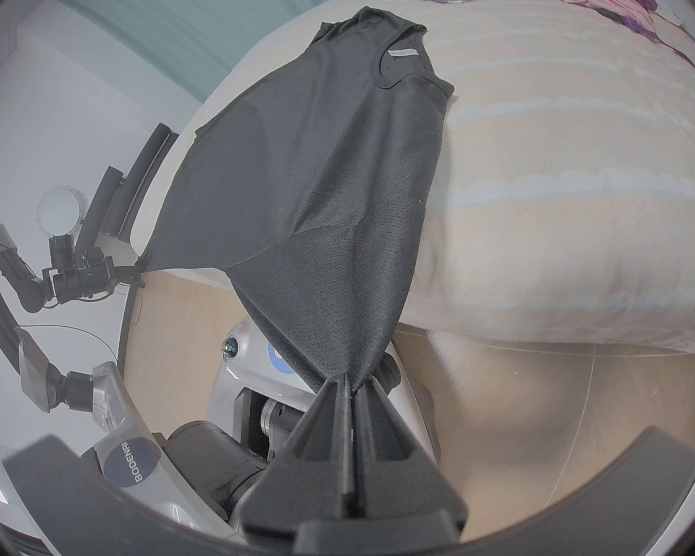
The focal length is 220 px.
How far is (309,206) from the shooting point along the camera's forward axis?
0.552ft

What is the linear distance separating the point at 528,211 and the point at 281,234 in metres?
0.182

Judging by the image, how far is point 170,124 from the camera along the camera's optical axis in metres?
1.500

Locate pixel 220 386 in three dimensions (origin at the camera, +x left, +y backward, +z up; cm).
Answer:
(28.6, -42.2, -24.7)

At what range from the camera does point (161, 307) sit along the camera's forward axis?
126.7 cm

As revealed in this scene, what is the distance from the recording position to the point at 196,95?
158.8cm

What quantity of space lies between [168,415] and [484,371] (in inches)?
64.36

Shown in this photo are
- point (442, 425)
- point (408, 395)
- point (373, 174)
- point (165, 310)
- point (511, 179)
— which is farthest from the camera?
point (165, 310)

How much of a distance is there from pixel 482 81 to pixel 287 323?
0.829 feet

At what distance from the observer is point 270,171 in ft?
0.763

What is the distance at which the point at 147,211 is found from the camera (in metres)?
0.556

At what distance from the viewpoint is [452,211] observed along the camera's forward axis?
122 mm

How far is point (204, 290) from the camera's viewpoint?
3.295ft

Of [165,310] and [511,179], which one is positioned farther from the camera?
[165,310]

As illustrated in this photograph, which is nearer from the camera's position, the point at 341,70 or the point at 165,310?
the point at 341,70

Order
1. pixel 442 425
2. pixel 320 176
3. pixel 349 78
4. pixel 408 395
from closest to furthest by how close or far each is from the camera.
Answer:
pixel 320 176 < pixel 349 78 < pixel 408 395 < pixel 442 425

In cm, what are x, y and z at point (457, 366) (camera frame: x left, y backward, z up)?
(-24.2, -43.4, -19.7)

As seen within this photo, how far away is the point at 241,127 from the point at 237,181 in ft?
0.479

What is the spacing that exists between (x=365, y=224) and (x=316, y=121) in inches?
6.62

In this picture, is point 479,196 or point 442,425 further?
point 442,425

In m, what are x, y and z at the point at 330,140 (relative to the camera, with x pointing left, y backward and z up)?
(0.016, -0.183, 0.131)

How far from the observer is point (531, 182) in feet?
0.326

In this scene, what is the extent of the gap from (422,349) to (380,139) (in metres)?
0.456
